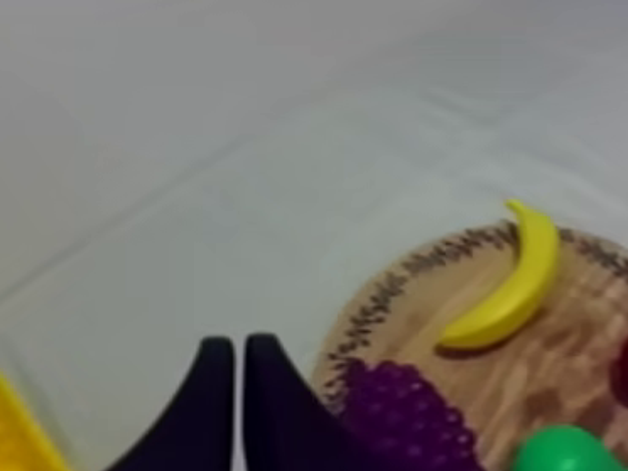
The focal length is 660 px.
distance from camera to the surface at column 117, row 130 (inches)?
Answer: 26 inches.
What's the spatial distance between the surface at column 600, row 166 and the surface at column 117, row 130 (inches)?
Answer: 20 inches.
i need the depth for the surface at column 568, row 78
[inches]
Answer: 29 inches.
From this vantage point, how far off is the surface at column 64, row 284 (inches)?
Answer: 26 inches.
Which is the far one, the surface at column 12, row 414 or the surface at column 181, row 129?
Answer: The surface at column 181, row 129.
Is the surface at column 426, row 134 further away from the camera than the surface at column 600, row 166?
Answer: Yep.
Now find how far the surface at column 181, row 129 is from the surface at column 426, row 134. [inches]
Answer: 11 inches.
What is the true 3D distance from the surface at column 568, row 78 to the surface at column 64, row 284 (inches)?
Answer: 25 inches.
